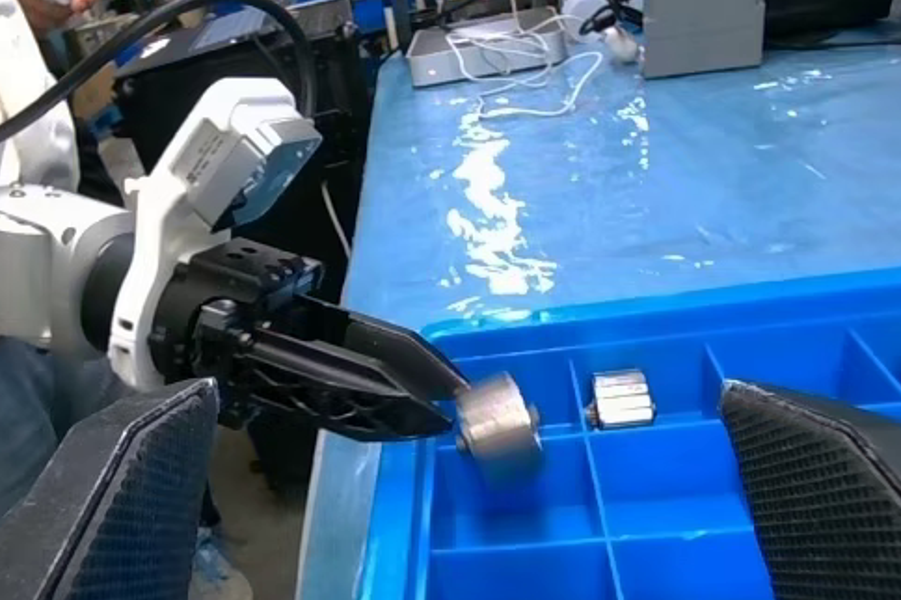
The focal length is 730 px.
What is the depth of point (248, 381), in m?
0.23
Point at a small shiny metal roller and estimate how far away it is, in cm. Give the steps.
Location: (497, 423)
Edges: (480, 383), (515, 476)
Apparent size = sqrt((515 - 480)^2 + (476 - 383)^2) = 99 px
Physical size ≈ 3.2 cm
Distance from the camera = focal length * physical size / apparent size = 730 * 3.2 / 99 = 23.6 cm
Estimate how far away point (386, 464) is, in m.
0.23
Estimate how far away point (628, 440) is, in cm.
24.9
